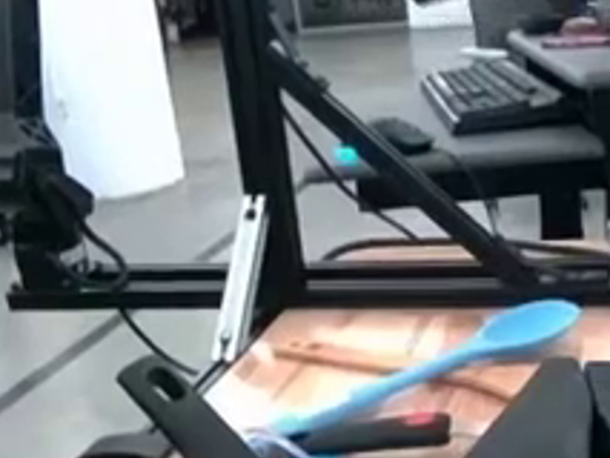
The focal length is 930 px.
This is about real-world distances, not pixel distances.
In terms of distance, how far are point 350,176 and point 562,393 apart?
0.919 m

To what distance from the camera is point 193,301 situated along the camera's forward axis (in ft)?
2.988

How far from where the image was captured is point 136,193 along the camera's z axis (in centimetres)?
490.9

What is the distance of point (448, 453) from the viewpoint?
576mm

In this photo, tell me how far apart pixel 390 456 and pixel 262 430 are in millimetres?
93

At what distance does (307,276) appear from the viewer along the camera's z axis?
0.907m

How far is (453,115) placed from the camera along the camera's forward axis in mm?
1211

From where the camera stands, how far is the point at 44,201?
93.0 centimetres

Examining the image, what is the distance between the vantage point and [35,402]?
113.34 inches

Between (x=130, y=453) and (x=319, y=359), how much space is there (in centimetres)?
17.4

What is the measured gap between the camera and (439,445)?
571 mm

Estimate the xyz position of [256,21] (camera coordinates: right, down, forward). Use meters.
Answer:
(-0.036, -0.174, 0.808)

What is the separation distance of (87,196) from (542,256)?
1.455ft

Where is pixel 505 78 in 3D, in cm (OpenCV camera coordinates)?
(30.8, -23.0, 139.8)

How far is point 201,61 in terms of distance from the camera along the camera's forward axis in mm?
6251

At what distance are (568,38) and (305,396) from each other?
0.915 metres

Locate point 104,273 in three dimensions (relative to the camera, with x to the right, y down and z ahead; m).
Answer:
(-0.189, 0.044, 0.973)
